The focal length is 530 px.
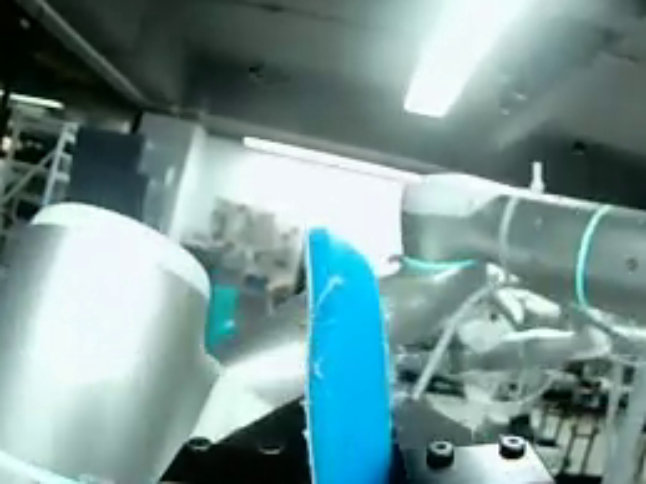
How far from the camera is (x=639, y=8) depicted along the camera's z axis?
6.499 ft

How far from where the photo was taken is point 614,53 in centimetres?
235.0

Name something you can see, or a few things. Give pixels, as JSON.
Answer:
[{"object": "insole", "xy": [345, 422]}]

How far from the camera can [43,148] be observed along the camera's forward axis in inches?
150.78

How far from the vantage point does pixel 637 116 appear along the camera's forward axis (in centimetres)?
306.5

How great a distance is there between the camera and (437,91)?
3.01 meters

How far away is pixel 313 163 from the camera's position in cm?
464.0

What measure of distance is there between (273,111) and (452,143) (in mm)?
1578

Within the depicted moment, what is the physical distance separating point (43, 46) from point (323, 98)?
2534mm

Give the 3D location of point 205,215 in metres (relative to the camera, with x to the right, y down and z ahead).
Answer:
(-1.055, -0.228, 4.669)

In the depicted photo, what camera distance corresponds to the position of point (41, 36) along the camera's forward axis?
12.356 feet

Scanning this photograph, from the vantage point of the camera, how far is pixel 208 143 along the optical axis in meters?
4.73

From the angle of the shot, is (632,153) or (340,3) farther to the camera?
(632,153)

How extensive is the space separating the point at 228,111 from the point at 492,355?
372.0 centimetres

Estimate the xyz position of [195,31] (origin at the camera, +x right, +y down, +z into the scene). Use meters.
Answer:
(-1.017, -1.636, 3.824)

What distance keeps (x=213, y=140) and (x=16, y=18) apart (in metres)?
2.13

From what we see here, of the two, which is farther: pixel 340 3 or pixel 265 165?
pixel 265 165

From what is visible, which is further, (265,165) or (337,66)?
(265,165)
